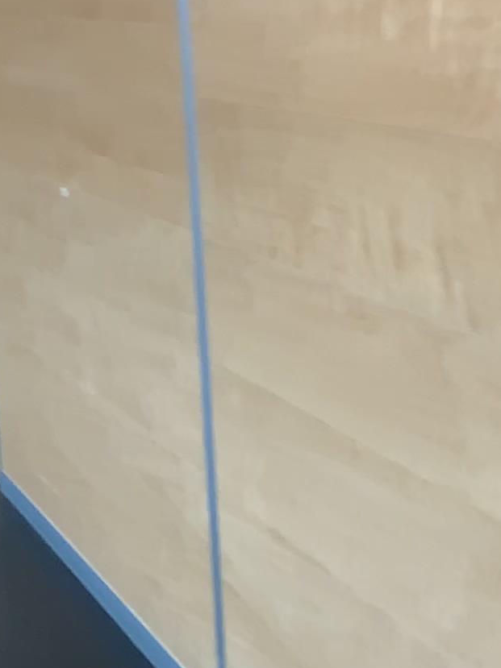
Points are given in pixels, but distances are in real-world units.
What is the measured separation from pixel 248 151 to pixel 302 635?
0.84 metres

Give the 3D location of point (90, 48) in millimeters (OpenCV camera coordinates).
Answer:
(-347, -620, 2773)

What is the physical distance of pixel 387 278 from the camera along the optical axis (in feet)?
5.90

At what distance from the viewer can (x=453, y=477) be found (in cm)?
173

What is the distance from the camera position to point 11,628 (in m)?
3.18

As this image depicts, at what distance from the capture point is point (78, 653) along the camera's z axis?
10.0 feet

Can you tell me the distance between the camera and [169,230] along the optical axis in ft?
8.28

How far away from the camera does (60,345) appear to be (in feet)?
10.9

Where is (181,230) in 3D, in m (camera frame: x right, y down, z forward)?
(-0.13, -0.20, 2.45)

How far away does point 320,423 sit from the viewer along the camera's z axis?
2.06 metres

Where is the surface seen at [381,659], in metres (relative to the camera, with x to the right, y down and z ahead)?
(0.20, 0.50, 2.01)

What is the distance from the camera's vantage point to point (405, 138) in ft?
5.56

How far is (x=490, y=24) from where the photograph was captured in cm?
149
